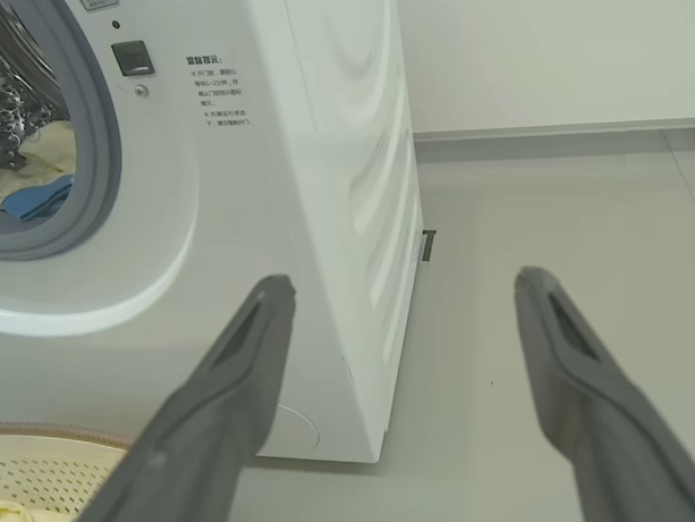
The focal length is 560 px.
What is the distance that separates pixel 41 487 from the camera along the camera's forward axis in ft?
2.02

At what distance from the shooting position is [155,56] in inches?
13.64

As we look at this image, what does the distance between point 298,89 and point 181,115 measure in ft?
0.24

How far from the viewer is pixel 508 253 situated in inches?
31.49

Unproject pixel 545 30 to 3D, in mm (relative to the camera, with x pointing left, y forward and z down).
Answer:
(-288, 760, -337)

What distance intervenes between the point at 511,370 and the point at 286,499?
0.29 m

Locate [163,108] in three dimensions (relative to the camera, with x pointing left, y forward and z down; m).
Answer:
(0.121, 0.370, -0.101)

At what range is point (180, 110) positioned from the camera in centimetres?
35.4

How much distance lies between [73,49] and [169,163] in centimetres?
9.3

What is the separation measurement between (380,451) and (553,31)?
61.9 cm

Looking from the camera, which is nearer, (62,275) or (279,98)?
(279,98)

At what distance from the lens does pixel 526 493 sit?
1.816ft

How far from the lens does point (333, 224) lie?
43.2cm

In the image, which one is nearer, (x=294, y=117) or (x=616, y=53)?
(x=294, y=117)

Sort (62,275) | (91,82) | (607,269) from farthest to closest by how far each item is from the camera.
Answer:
(607,269) > (62,275) > (91,82)

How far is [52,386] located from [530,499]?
496mm

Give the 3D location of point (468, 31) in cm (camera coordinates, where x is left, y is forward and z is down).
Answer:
(-17.8, 78.5, -34.1)

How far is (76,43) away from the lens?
358 millimetres

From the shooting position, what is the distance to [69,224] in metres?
0.47

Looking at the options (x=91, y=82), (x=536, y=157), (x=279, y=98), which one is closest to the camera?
(x=279, y=98)

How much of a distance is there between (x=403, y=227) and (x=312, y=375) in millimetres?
271

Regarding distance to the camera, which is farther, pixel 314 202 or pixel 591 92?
pixel 591 92

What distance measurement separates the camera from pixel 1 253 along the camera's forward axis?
514 mm
